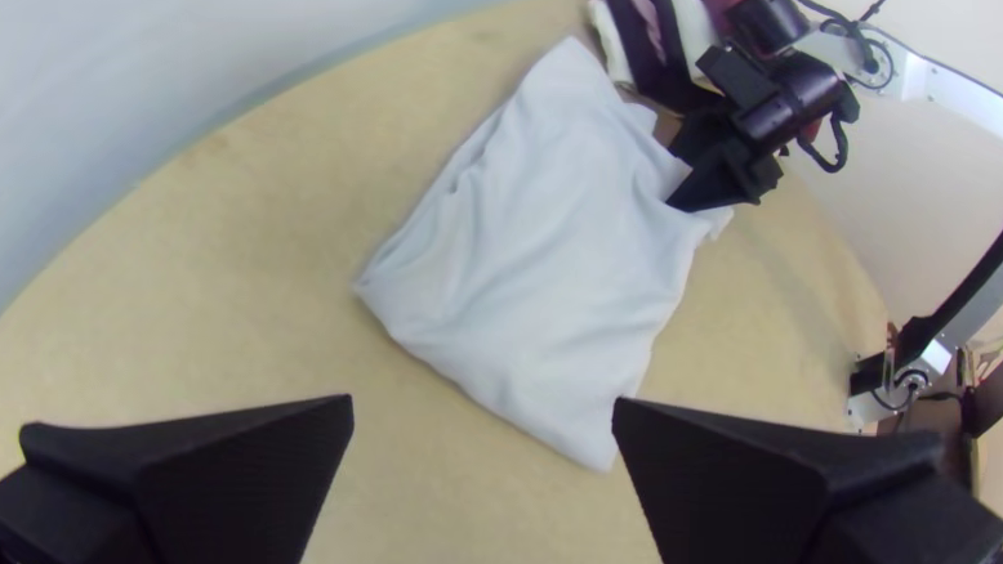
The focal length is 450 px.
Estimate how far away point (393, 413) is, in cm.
25.5
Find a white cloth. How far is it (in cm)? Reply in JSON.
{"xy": [522, 283], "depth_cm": 30.5}
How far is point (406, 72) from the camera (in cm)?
36.7
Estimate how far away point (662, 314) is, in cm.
32.4
